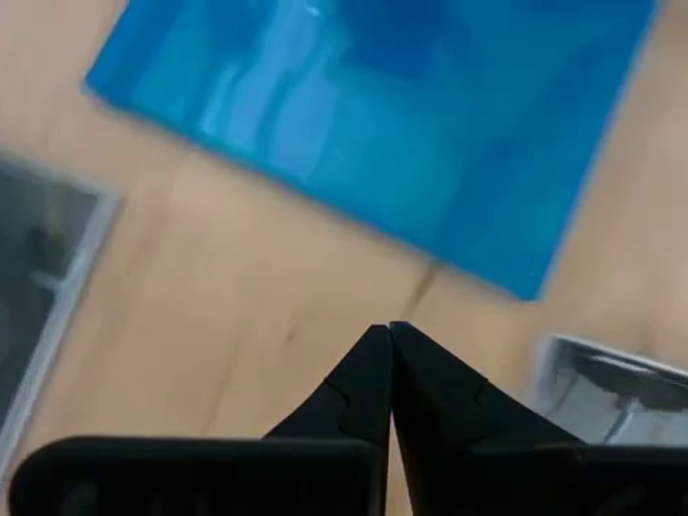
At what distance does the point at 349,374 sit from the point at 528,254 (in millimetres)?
129

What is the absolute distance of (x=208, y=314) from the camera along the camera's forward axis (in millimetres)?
166

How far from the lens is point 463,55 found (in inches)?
7.38

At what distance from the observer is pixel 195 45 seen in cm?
17.4

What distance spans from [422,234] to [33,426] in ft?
0.51

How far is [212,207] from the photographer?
0.557ft

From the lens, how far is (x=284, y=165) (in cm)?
17.4

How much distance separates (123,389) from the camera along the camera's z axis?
160 mm

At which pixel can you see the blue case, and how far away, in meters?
(370, 121), 0.180 meters

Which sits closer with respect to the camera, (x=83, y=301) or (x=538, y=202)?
(x=83, y=301)

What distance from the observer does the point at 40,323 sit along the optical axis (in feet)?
0.52

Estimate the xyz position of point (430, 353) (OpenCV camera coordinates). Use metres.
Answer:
(0.016, 0.018, 0.087)

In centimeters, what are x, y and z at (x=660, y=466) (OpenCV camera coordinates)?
(2.3, 1.5, 3.4)

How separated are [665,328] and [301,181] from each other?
15.6 centimetres

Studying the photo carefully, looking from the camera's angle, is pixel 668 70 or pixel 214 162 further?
pixel 668 70

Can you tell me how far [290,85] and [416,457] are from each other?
0.474 feet

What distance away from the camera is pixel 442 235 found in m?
0.18
